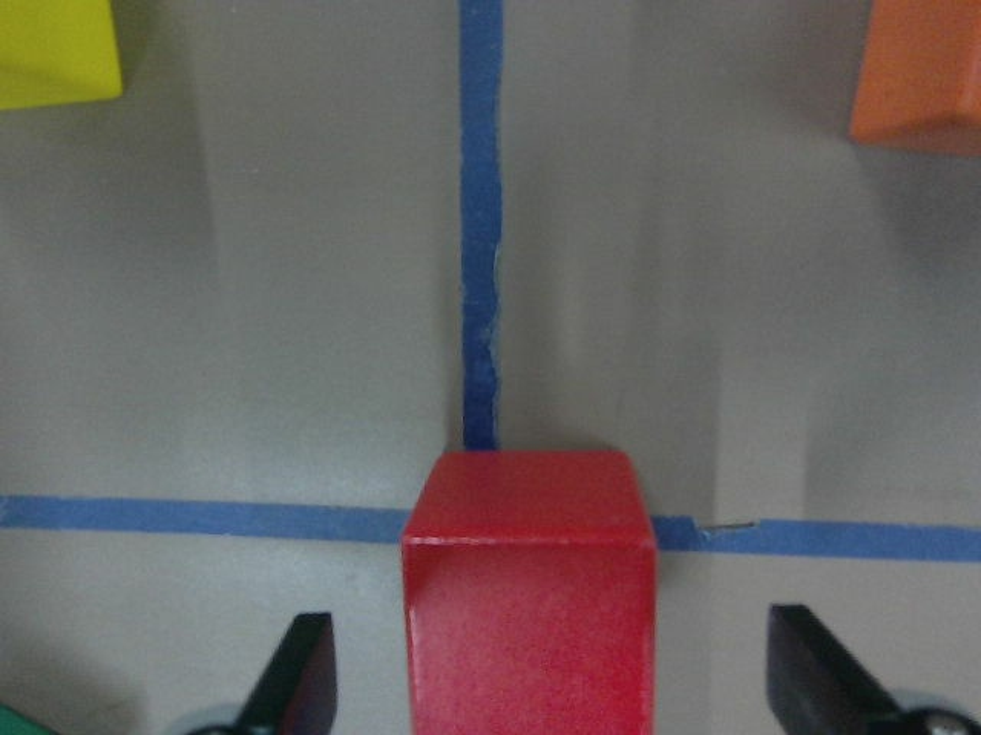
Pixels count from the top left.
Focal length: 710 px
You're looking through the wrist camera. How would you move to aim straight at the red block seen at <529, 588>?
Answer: 0.5 centimetres left / 1.8 centimetres up
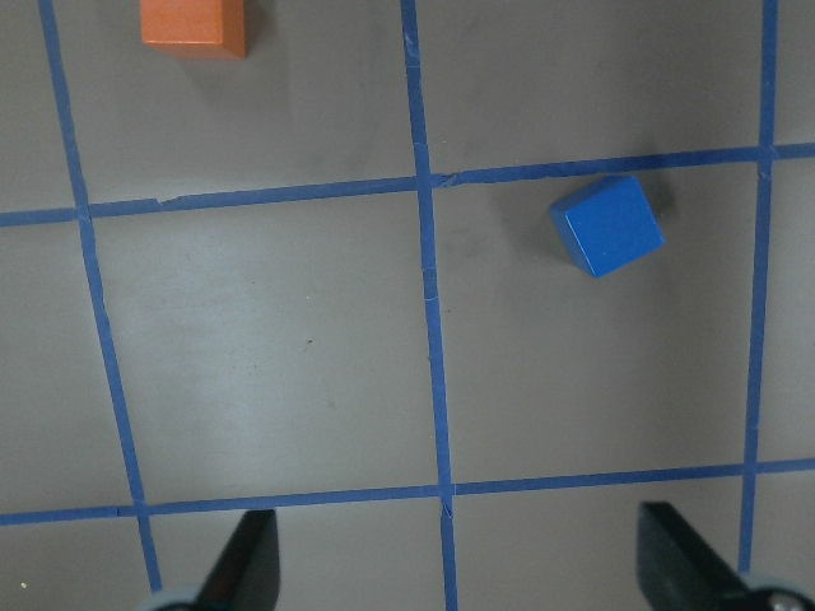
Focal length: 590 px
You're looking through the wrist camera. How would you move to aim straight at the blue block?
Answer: 11.1 centimetres right / 8.4 centimetres up
